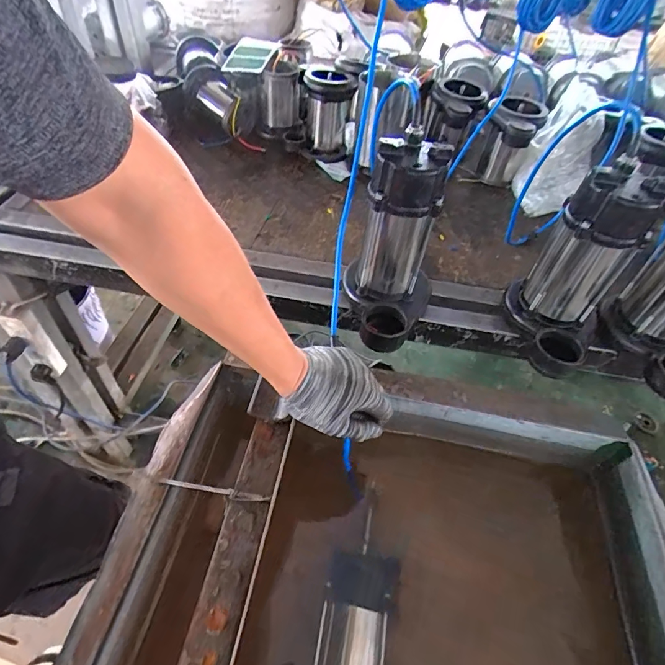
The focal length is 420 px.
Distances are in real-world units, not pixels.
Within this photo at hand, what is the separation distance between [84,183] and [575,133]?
3.207 ft

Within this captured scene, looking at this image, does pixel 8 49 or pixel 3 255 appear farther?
pixel 3 255

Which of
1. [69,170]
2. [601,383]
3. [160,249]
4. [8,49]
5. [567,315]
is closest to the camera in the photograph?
[8,49]

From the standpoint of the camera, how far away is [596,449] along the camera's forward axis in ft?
1.861

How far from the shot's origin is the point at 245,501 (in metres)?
0.450

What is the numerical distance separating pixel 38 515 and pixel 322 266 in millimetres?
520

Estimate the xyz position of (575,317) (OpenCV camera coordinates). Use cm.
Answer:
(36.3, -2.3, 62.4)

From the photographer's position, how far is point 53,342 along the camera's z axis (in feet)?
2.982

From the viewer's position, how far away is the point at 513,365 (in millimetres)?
683

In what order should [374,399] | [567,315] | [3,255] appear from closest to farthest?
1. [374,399]
2. [567,315]
3. [3,255]

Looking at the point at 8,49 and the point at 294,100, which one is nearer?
the point at 8,49

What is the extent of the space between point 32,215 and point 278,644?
792mm

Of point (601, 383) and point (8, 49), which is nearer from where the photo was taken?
point (8, 49)

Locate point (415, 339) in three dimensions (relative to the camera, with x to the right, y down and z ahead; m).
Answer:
(0.135, 0.011, 0.682)

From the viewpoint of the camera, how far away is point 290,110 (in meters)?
1.041

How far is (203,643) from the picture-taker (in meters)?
0.371

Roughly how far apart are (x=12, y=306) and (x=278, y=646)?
0.751m

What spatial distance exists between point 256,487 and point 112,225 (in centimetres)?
30.6

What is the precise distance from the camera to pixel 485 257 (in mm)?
775

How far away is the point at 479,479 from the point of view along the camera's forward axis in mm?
636

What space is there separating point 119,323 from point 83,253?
1.074 metres

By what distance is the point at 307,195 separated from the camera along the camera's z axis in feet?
2.872

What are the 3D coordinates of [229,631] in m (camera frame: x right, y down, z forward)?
(-0.093, 0.271, 0.379)
